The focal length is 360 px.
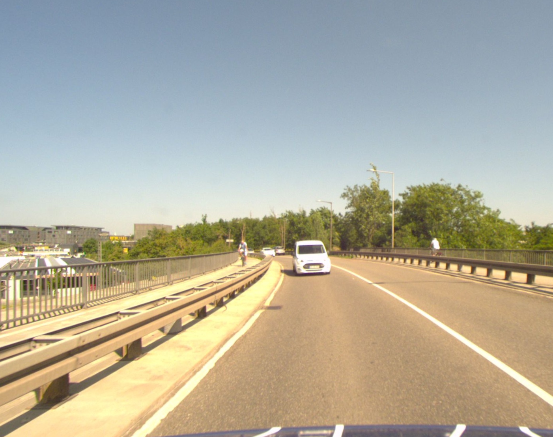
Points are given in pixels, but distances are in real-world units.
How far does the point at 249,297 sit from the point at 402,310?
500 centimetres

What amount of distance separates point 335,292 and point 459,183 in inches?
1152

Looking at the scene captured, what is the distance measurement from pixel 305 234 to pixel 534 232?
124ft

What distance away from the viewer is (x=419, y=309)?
26.8 ft

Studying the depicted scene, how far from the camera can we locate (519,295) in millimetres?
9113

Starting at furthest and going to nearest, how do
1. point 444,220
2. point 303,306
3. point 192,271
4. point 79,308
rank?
point 444,220 > point 192,271 > point 303,306 > point 79,308

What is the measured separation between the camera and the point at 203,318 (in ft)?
24.4

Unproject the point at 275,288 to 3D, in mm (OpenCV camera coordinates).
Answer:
(65, 2692, 13859)

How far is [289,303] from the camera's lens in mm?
10545

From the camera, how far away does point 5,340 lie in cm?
660

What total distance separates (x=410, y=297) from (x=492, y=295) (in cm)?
248

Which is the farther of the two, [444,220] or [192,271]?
[444,220]

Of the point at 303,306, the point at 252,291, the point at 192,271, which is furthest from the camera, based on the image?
the point at 192,271

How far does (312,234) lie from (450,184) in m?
30.0

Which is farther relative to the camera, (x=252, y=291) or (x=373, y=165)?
(x=373, y=165)

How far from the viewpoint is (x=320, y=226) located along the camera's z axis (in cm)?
7516

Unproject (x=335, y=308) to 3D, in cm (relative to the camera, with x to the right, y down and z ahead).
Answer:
(158, 233, 905)

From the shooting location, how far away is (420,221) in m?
38.3

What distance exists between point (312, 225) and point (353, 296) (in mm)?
51943

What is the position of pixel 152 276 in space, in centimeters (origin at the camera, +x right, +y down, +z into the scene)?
(-369, 182, 1195)

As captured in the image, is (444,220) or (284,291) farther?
(444,220)

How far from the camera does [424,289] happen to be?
11.6m

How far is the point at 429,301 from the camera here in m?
9.04
